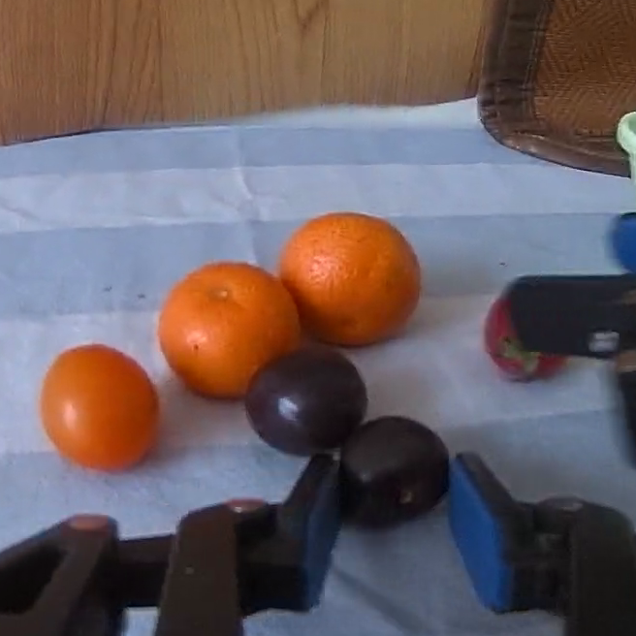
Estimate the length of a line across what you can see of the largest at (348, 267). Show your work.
True size ≈ 4.0 cm
Opposite edges: (323, 215), (384, 341)
Size in the image = sqrt((384 - 323)^2 + (341 - 215)^2) = 140 px
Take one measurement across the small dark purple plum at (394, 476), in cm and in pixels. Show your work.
True size ≈ 2.4 cm
Opposite edges: (394, 416), (394, 526)
Size in the image = 526 - 416 = 110 px
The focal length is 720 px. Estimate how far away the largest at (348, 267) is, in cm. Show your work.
Distance from the camera = focal length * true size / size in the image = 720 * 4.0 / 140 = 20.6 cm
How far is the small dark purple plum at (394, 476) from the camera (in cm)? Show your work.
Distance from the camera = focal length * true size / size in the image = 720 * 2.4 / 110 = 15.7 cm
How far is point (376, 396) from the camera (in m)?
0.201
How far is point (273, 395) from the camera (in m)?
0.169
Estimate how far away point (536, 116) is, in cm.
42.5
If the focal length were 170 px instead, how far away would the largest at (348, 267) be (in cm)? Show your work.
Distance from the camera = focal length * true size / size in the image = 170 * 4.0 / 140 = 4.9 cm
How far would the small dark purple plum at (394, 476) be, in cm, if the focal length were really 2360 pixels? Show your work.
Distance from the camera = focal length * true size / size in the image = 2360 * 2.4 / 110 = 51.5 cm
